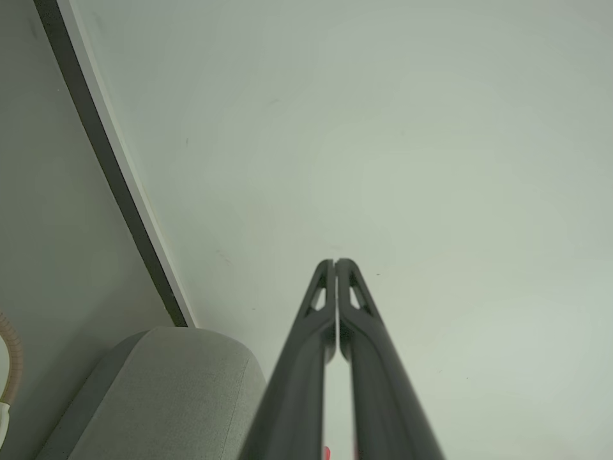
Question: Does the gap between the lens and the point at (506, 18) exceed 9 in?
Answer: Yes.

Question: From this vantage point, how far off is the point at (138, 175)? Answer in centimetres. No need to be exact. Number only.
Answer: 68

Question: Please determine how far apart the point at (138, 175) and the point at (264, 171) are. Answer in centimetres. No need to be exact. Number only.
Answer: 27

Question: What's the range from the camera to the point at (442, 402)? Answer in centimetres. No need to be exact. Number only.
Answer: 110

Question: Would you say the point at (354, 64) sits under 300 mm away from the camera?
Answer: No.

